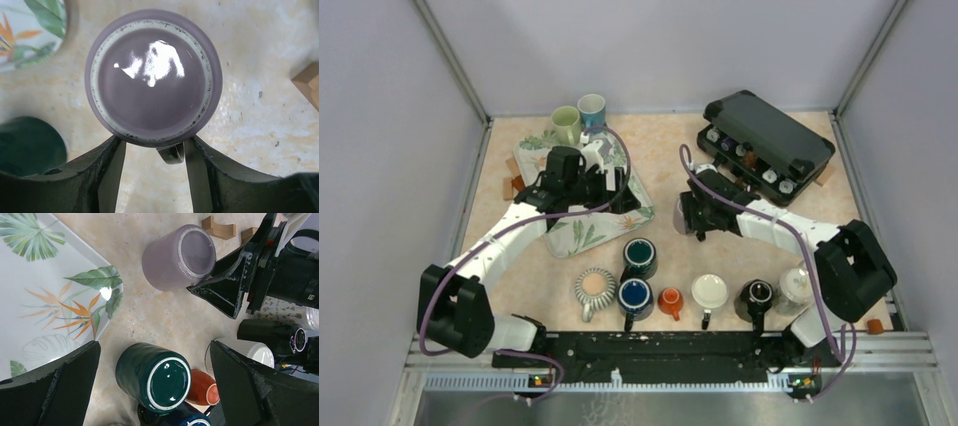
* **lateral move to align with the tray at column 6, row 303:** 17.6 cm left.
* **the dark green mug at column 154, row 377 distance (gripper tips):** 10.5 cm.
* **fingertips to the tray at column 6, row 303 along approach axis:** 8.1 cm.
